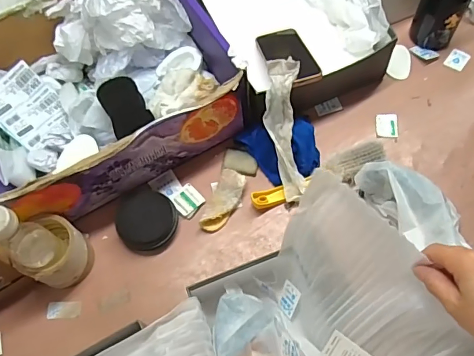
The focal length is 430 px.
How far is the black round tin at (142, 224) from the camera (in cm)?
66.4
